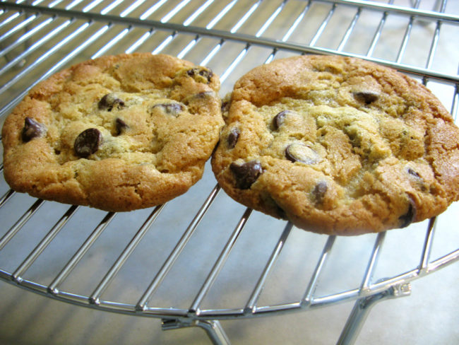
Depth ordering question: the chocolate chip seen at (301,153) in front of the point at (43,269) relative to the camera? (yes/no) Yes
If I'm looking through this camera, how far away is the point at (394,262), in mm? 237 millimeters
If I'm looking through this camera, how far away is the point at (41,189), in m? 0.183 meters
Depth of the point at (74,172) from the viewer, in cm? 18.4 centimeters
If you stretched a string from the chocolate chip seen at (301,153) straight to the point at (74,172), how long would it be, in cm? 6.8 centimeters
